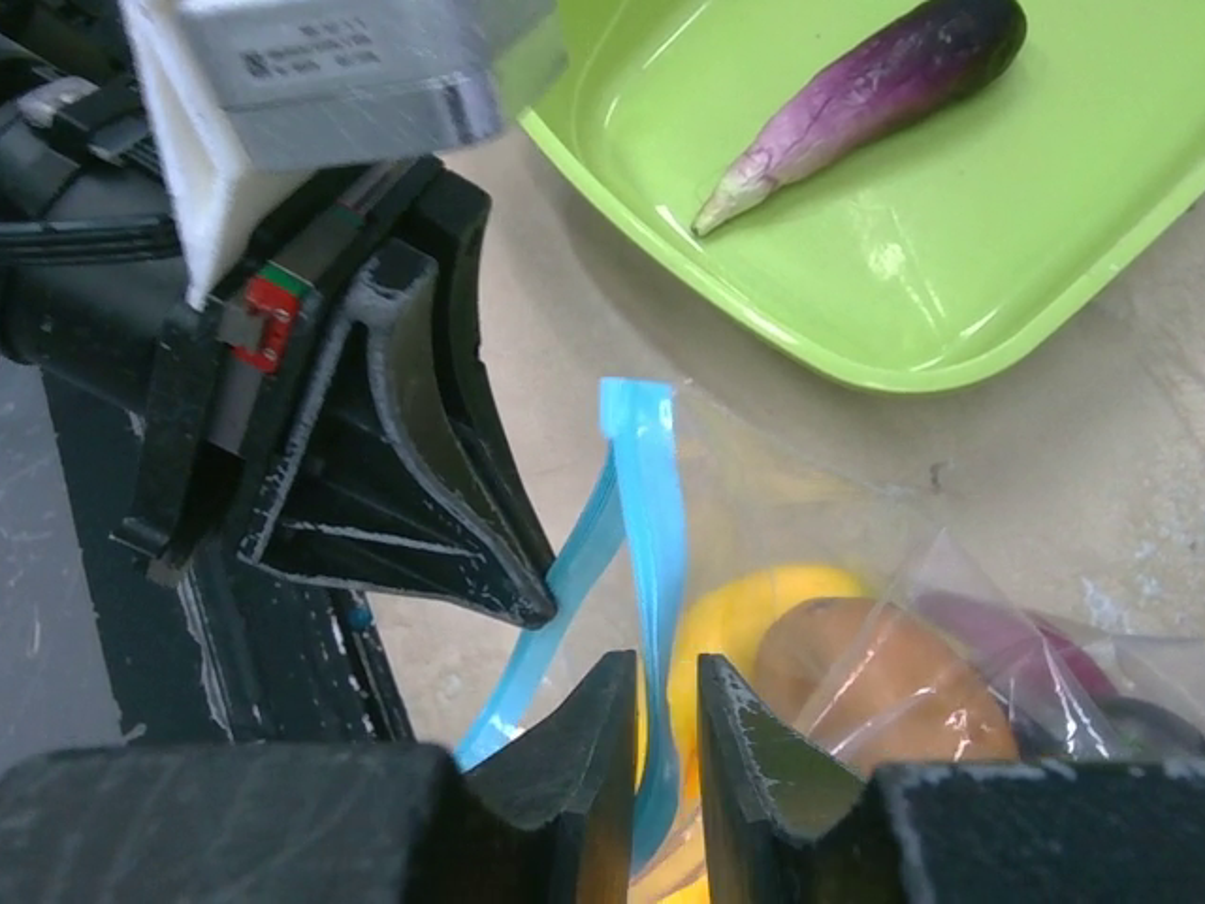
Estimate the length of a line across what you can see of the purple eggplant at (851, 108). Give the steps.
Physical span ≈ 3.8 cm
Edge pixels: (829, 65), (869, 142)
Span in the image = √((869 − 829)² + (142 − 65)²) = 87 px
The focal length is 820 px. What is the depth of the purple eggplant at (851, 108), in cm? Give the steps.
Depth = focal length × physical span ÷ span in the image = 820 × 3.8 ÷ 87 = 35.8 cm
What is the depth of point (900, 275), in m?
0.373
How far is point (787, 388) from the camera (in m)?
0.372
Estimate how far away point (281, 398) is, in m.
0.153
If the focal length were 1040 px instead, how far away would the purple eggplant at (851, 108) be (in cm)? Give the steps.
Depth = focal length × physical span ÷ span in the image = 1040 × 3.8 ÷ 87 = 45.4 cm
